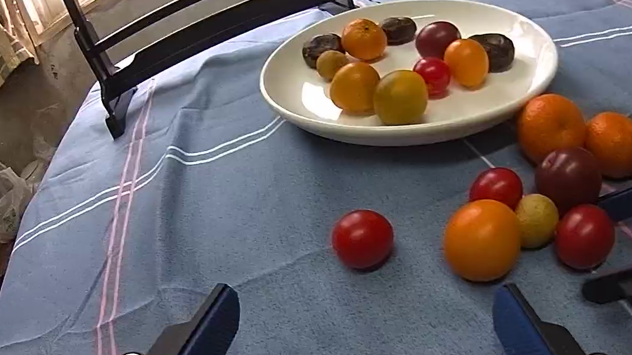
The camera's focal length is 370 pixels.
Input: Judging by the image, how wide do you think the lone red tomato at [363, 239] is? Tell me briefly.
Output: About 3 centimetres, judging by the image.
